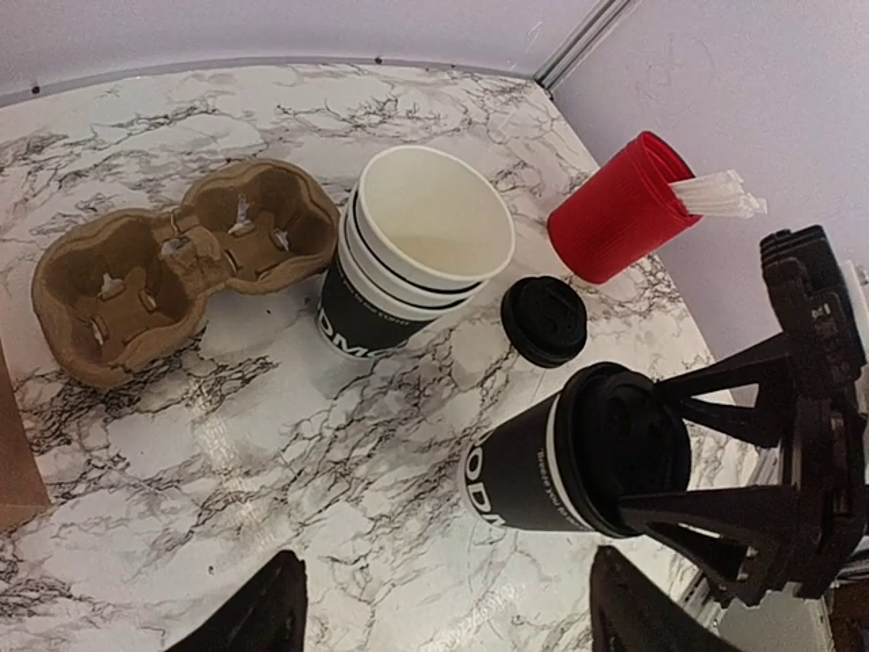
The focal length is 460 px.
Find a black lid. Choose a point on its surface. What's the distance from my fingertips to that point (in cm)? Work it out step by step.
Where the fingertips would meet: pixel (447, 573), depth ≈ 9.3 cm
Black lid: pixel (545, 315), depth ≈ 40.7 cm
Forward = object depth − fingertip depth = 40.7 − 9.3 = 31.4 cm
Right of the fingertips ≈ 9.2 cm
Down from the fingertips ≈ -7.0 cm
Total distance = √(forward² + right² + down²) = √(31.4² + 9.2² + (-7.0)²) = 33.5 cm
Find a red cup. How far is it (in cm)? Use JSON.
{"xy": [626, 211], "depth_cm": 41.8}
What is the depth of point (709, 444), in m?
0.508
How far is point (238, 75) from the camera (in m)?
0.384
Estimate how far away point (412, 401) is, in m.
0.340
